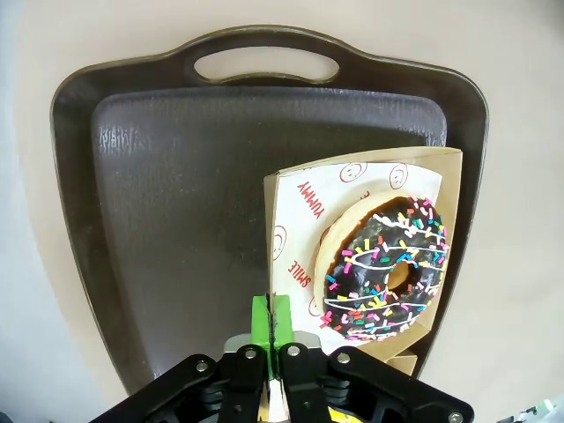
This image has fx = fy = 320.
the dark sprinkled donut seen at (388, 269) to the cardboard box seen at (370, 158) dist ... 2.3 inches
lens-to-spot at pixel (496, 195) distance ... 8.6 inches
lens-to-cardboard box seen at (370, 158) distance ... 5.6 inches
